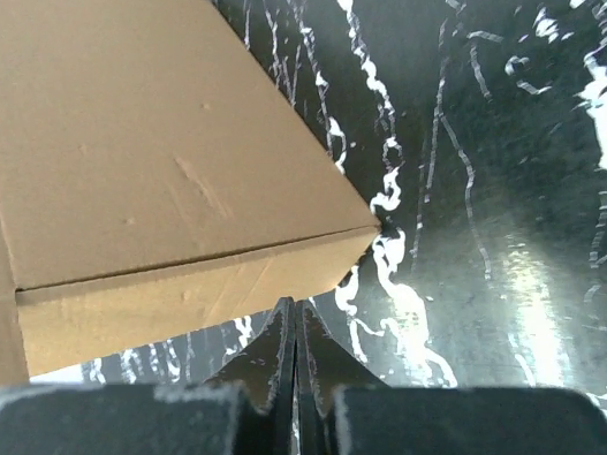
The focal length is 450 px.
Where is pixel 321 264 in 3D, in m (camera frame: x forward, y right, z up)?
(0.247, 0.010, -0.020)

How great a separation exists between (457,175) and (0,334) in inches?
7.89

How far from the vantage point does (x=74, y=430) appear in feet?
0.102

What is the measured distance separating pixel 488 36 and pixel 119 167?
0.583ft

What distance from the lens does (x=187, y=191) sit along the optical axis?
21.1 cm

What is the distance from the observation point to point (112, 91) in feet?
0.782

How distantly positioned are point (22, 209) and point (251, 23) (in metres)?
0.233

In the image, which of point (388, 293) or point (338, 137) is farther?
point (338, 137)

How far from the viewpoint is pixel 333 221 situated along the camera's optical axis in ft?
0.792

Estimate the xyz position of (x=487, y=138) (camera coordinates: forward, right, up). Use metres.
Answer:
(0.211, 0.086, 0.041)

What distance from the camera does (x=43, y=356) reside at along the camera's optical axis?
17.9cm

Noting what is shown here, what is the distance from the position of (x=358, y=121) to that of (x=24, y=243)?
0.605 ft

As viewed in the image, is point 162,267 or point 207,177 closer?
point 162,267

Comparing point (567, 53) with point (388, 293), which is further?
point (388, 293)

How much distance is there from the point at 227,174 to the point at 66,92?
87 millimetres

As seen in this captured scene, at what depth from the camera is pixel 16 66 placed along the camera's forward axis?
21.7 centimetres

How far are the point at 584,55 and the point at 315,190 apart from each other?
0.136 meters

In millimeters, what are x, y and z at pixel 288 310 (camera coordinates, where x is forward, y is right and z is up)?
(135, -5, -25)

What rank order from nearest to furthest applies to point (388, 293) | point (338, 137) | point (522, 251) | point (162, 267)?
point (162, 267), point (522, 251), point (388, 293), point (338, 137)

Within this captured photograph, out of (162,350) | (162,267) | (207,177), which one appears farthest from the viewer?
(162,350)

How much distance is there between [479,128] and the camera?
0.703 ft

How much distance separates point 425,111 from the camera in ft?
0.771

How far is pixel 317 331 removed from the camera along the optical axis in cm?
11.0
